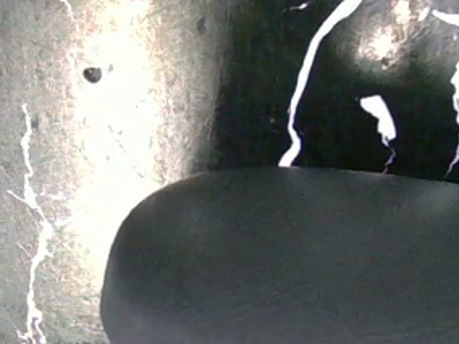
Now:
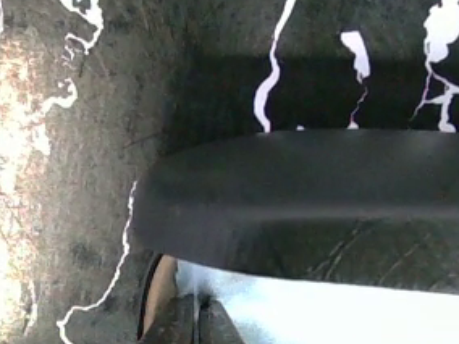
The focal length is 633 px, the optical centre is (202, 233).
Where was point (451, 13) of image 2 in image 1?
out of view
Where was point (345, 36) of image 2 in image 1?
[365, 101]
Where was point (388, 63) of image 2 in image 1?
[415, 123]
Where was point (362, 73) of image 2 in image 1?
[388, 136]
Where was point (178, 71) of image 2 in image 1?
[199, 153]
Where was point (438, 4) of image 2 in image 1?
out of view
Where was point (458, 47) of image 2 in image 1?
out of view
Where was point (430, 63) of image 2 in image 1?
out of view
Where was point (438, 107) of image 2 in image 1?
out of view
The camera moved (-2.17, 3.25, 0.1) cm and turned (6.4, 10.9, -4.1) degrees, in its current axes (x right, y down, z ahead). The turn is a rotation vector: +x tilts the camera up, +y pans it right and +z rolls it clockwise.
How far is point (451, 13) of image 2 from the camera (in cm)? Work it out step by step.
Match in image 1: out of view, so can't triangulate
Depth by eye ≈ 13.7 cm
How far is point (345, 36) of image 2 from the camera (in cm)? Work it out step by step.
Match in image 1: (365, 101)
Lens distortion: small
Without the rotation = (365, 101) rotated by (-6.4, -10.9, 4.1) degrees = (246, 184)
Shift in y = 184 − 36 = 148 px
Pixels from centre = 184 − 233 = -49 px
Depth = (focal length × move down − pixels from centre × move ahead) / shift = (633 × 3.25 − (-49) × 0.1) / 148 = (2057.25 − (-4.9)) / 148 = 2062.15 / 148 = 13.9 cm
